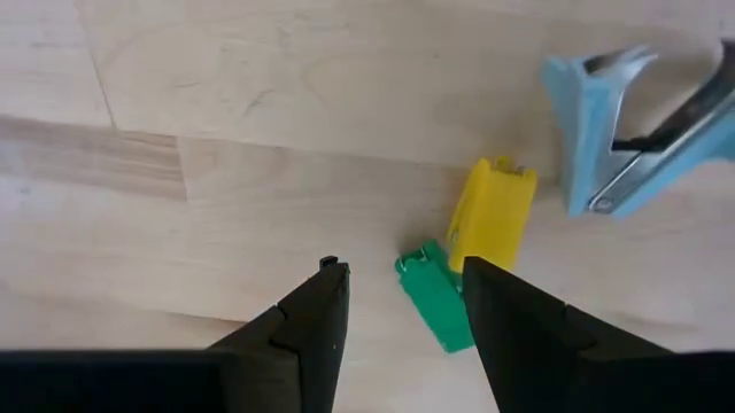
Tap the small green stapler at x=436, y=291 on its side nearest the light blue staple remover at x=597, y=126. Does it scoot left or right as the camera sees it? Left
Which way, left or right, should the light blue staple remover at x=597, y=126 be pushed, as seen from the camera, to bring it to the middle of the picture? Left
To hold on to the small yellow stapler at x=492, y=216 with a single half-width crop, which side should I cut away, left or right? Left
